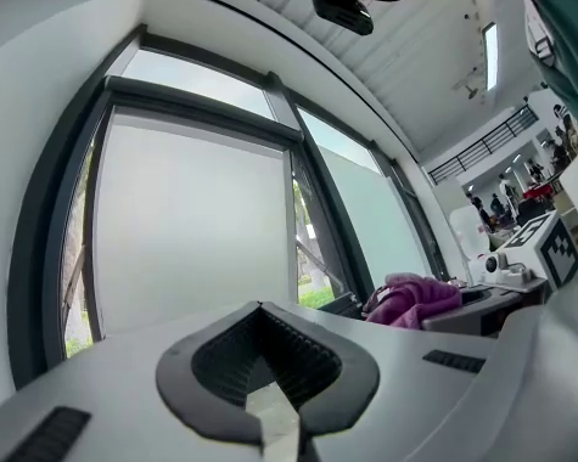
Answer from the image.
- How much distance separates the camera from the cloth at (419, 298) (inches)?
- approx. 6.7 in
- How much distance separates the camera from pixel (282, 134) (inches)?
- approx. 29.4 in
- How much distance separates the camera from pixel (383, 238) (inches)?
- approx. 51.8 in
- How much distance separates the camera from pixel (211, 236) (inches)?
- approx. 23.7 in
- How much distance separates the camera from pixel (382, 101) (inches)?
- approx. 75.2 in
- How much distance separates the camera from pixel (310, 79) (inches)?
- approx. 46.4 in
